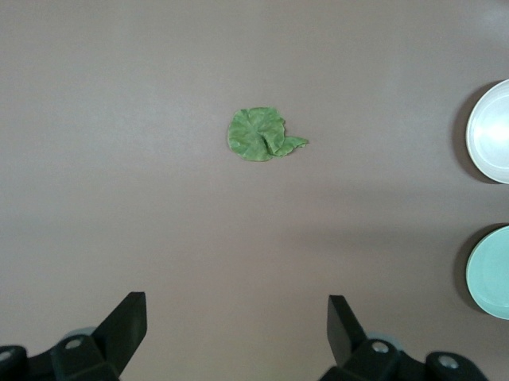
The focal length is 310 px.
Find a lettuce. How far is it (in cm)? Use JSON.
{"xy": [259, 135], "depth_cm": 59.3}
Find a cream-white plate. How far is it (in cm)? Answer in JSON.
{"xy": [491, 132], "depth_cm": 58.4}
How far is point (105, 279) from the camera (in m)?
0.637
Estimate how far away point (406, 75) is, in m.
0.582
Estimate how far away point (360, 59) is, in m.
0.580
